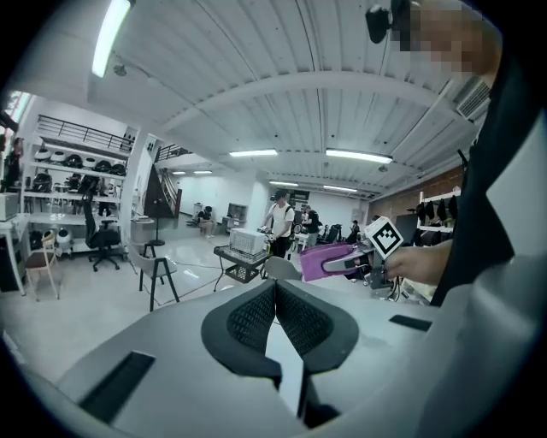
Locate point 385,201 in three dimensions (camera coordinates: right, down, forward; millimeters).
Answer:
(4240, -637, 3991)

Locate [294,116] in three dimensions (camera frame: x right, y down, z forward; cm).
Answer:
(36.3, -180.7, 194.2)

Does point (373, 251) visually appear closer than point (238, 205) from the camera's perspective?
Yes

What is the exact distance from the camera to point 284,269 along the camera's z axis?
4.610ft

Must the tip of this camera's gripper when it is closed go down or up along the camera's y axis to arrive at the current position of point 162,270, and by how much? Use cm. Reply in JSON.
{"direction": "down", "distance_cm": 50.8}

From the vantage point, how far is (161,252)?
7.593 feet

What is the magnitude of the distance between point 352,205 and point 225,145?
5540 millimetres

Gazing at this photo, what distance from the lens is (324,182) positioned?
5018 millimetres

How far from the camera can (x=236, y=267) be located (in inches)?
76.51

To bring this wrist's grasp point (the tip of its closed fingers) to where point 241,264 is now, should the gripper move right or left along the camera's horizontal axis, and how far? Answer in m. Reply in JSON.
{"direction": "left", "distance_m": 0.388}

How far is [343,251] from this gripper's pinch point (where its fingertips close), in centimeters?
25.7

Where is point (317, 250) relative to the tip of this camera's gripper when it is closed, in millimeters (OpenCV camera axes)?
(107, 31, 217)

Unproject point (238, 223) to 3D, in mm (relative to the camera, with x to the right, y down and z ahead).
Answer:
(-1410, 220, 5090)

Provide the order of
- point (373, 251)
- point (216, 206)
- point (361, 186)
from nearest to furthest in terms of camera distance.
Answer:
point (373, 251) < point (361, 186) < point (216, 206)

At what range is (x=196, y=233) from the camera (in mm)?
4123

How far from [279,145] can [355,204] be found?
429.0 cm

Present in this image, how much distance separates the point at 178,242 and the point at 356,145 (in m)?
5.149

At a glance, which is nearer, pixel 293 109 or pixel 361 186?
pixel 293 109

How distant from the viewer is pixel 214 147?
362.4 cm

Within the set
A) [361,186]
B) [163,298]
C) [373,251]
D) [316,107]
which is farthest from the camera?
[361,186]

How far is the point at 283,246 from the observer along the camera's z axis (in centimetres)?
228.7

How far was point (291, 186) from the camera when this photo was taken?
18.463 feet

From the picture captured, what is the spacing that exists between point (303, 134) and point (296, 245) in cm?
360.8

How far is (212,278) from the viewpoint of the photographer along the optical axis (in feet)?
6.574

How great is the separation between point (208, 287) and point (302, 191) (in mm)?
4992

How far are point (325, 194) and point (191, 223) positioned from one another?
5.787 m

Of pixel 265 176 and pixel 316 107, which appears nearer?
pixel 316 107
